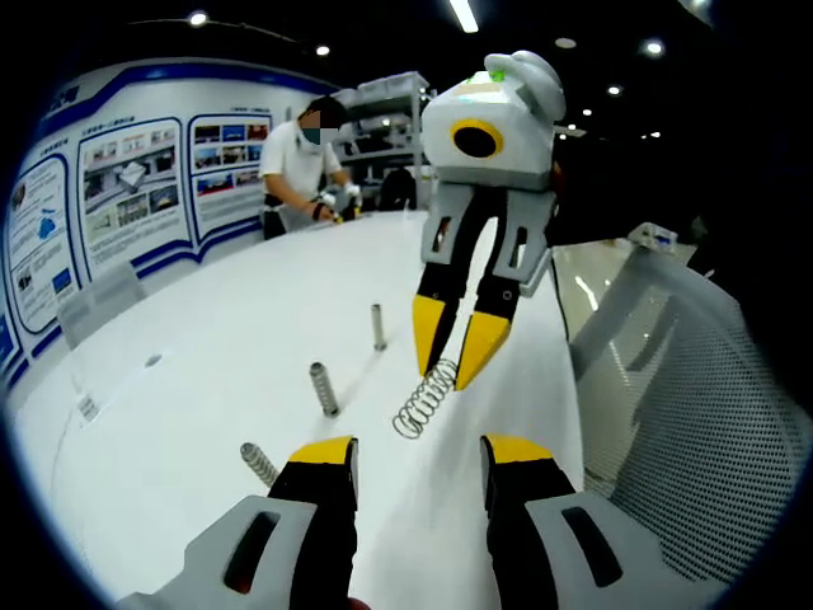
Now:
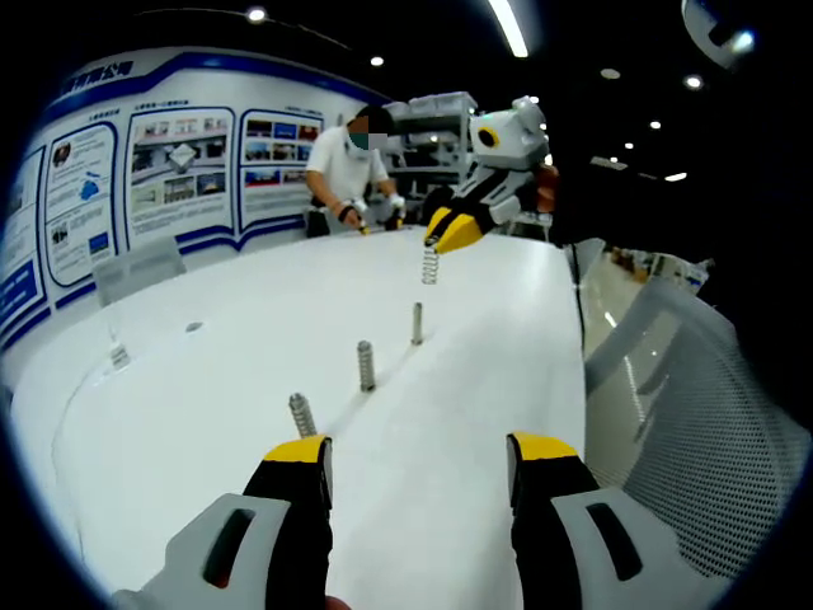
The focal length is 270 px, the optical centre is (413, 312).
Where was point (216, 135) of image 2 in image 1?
[164, 147]
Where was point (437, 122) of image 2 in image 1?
[388, 105]
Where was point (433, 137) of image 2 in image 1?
[385, 121]
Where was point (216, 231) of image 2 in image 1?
[174, 247]
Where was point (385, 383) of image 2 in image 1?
[350, 399]
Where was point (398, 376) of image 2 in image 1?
[363, 390]
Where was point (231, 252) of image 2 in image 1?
[192, 265]
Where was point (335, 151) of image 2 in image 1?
[288, 149]
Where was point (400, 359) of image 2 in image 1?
[364, 369]
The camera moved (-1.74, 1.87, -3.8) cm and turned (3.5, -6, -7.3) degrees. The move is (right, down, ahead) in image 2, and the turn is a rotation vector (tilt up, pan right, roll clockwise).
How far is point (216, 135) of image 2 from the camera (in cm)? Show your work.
In image 1: (164, 147)
Lens distortion: too large to triangulate
Depth ≈ 133.1 cm
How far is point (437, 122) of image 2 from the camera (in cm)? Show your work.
In image 1: (388, 105)
Lens distortion: too large to triangulate
Depth ≈ 221.0 cm
